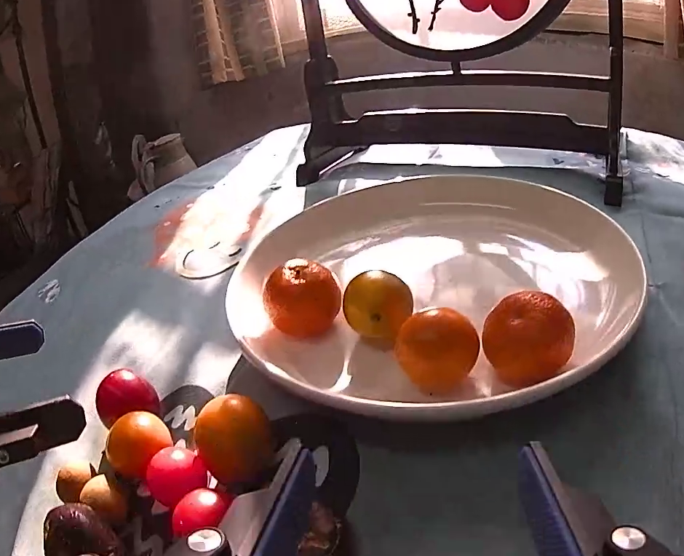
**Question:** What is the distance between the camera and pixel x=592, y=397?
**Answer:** ~18.1 cm

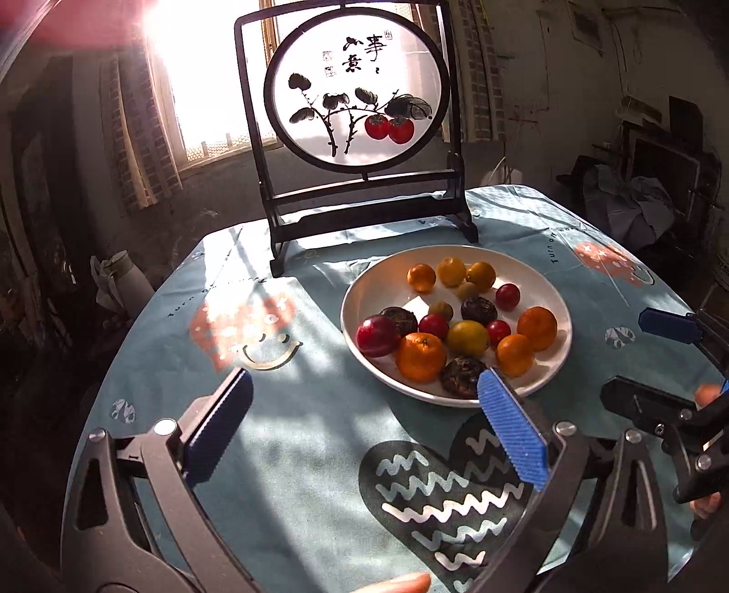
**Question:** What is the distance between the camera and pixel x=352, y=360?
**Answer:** ~28.3 cm

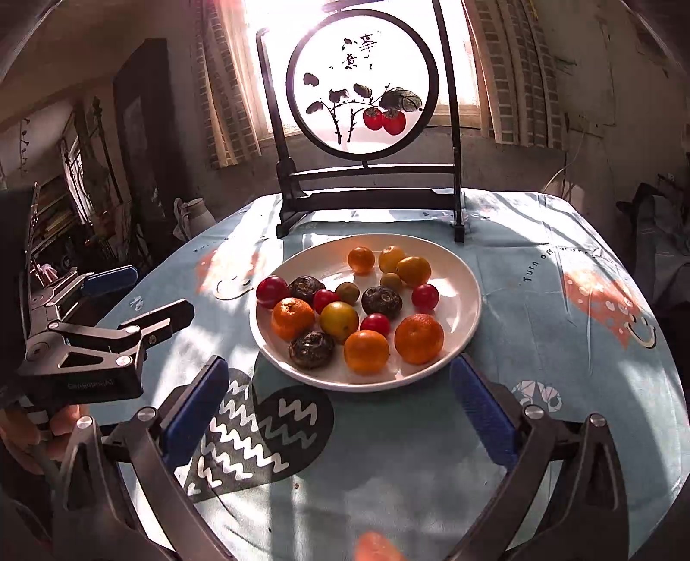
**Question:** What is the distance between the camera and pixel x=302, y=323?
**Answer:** ~25.8 cm

